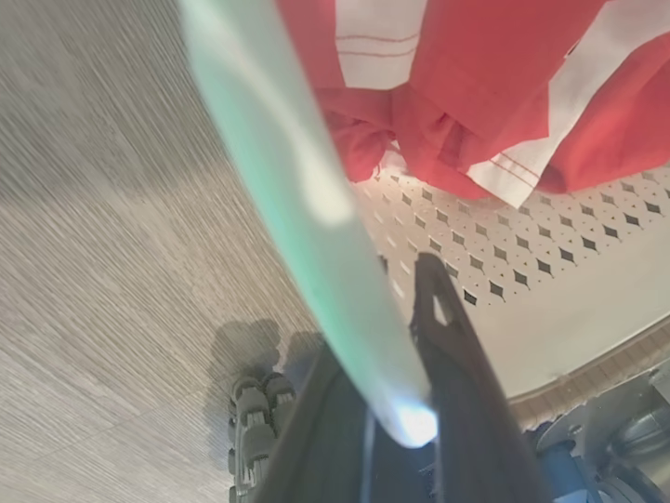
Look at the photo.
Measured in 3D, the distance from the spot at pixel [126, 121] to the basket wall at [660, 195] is 27.0 cm.
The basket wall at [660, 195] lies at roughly 19.4 cm from the camera.
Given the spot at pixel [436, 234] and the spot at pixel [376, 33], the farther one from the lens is the spot at pixel [436, 234].
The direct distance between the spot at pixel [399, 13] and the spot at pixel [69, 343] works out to 30.9 cm.
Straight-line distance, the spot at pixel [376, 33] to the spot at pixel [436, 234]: 9.3 cm.
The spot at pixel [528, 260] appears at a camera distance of 19.8 cm.
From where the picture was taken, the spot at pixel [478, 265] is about 19.9 cm away.
